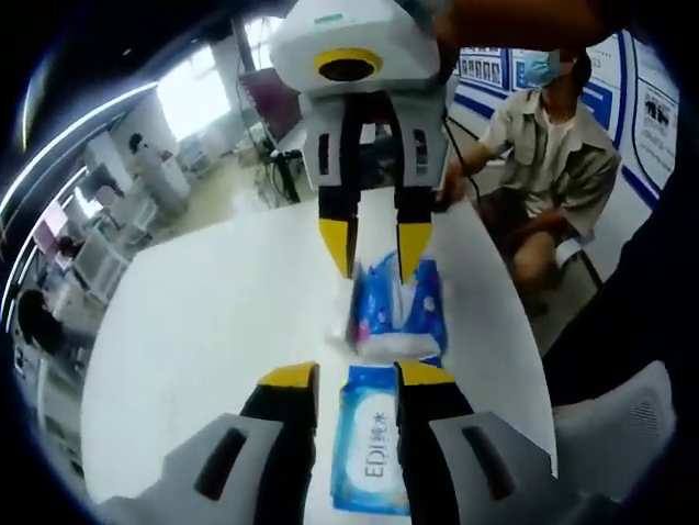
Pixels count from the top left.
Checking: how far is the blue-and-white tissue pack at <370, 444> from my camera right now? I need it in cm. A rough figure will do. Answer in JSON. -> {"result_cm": 18}
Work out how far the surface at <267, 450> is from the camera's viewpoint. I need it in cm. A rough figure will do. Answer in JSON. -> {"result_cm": 4}
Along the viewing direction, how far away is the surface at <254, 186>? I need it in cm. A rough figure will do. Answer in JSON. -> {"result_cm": 249}
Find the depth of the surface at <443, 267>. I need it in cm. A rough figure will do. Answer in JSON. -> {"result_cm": 34}
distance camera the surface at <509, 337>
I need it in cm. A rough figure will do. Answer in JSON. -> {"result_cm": 24}
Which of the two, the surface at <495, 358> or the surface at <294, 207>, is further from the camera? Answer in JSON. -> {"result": "surface at <294, 207>"}
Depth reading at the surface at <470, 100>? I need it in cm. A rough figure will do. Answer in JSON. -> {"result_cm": 205}
